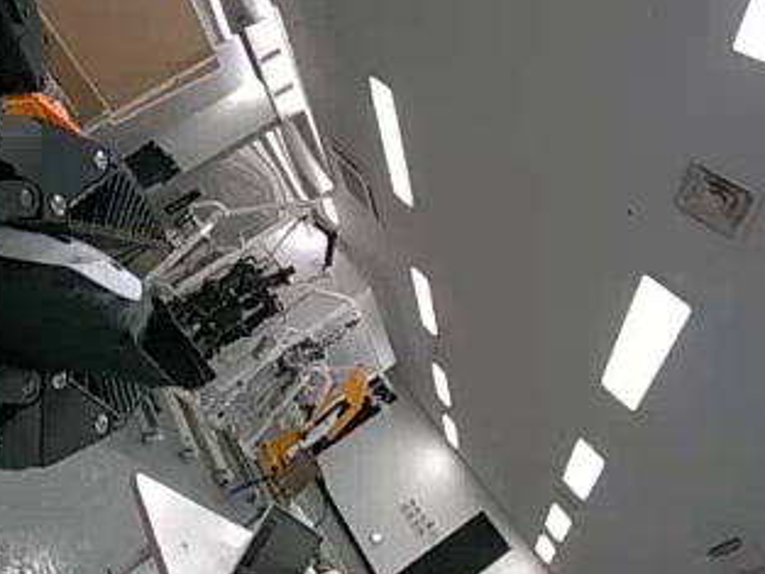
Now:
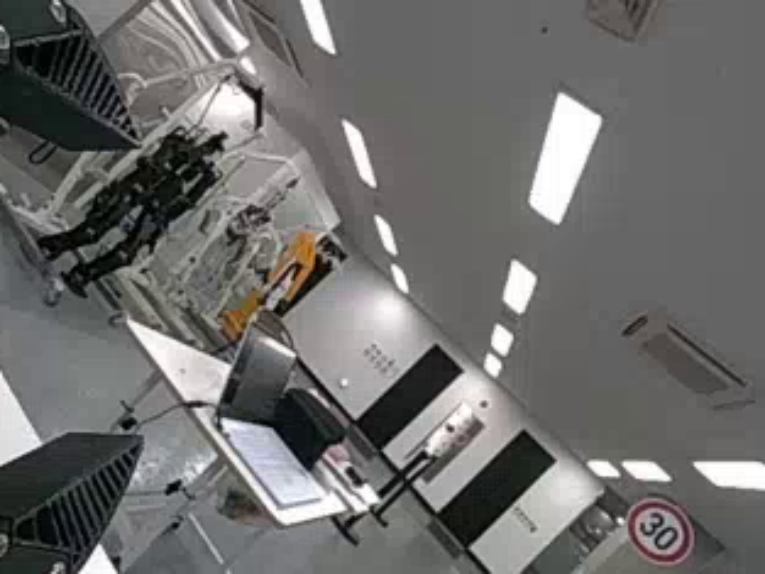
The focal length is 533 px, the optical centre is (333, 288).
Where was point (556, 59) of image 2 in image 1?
[640, 243]
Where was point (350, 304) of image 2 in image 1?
[394, 450]
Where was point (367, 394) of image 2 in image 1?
[400, 556]
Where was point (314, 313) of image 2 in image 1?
[354, 455]
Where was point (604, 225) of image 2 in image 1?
[689, 422]
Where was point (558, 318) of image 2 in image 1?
[627, 514]
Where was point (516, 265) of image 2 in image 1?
[582, 444]
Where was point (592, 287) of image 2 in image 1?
[671, 487]
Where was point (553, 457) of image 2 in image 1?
out of view
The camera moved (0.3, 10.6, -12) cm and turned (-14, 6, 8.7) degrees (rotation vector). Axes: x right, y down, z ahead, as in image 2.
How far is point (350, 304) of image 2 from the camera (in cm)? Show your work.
Same point in image 1: (394, 450)
Lens distortion: small
Without the rotation = (394, 450) rotated by (14, -6, -8.7) degrees = (350, 308)
Shift in y = 308 − 304 = 4 px, too small to triangulate
Estimated depth ≈ 841.9 cm
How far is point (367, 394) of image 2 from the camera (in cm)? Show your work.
Same point in image 1: (400, 556)
Lens distortion: small
Without the rotation = (400, 556) rotated by (14, -6, -8.7) degrees = (367, 399)
Shift in y = 399 − 394 = 5 px, too small to triangulate
Estimated depth ≈ 819.5 cm
